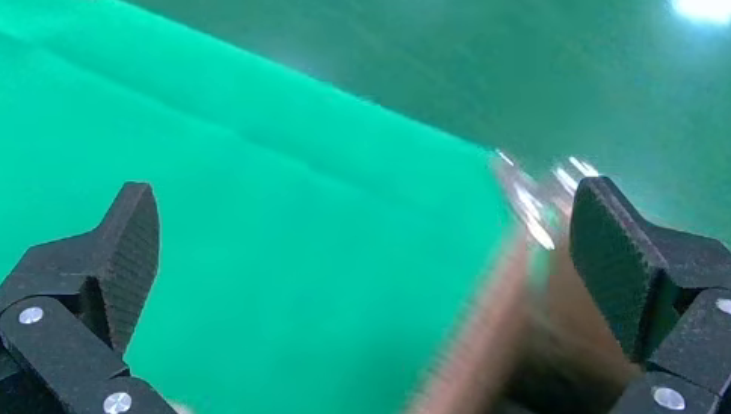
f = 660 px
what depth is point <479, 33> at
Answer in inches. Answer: It's about 19.7 in away.
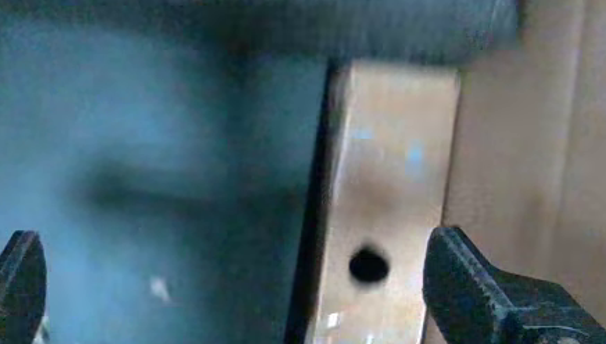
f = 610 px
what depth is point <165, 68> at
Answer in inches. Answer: It's about 11.8 in away.
